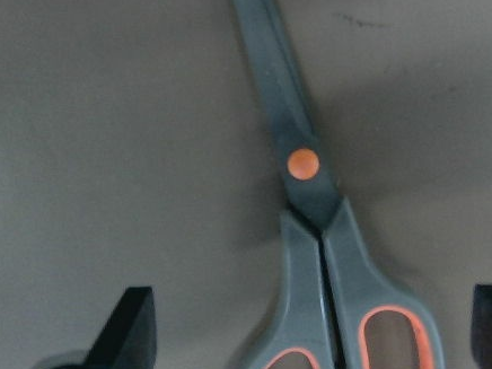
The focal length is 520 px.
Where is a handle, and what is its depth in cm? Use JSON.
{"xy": [362, 292], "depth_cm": 17.4}
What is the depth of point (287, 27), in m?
0.168
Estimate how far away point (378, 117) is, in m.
0.174
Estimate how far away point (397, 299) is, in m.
0.175
